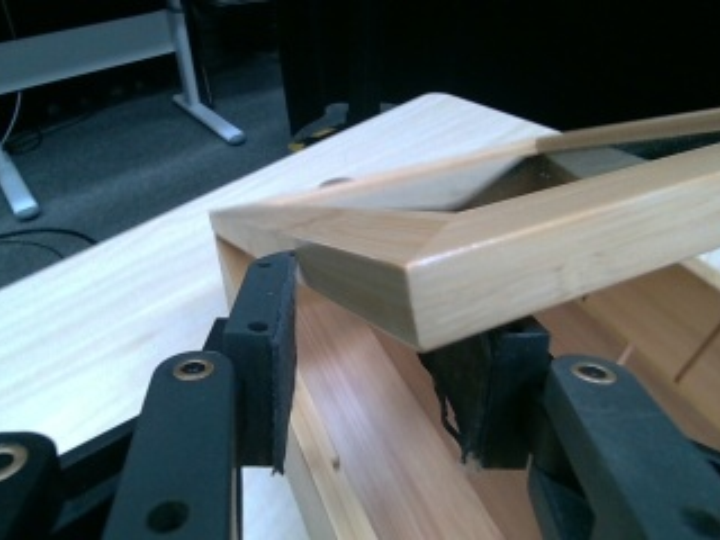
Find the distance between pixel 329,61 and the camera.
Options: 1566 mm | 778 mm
1566 mm
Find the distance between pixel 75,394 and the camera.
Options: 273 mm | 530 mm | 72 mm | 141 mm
273 mm
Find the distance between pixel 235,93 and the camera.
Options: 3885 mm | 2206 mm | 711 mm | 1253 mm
2206 mm
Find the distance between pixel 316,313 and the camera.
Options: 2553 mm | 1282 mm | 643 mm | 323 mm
323 mm
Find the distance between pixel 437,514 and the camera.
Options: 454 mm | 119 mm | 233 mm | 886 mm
233 mm
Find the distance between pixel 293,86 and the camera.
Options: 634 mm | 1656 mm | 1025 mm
1656 mm
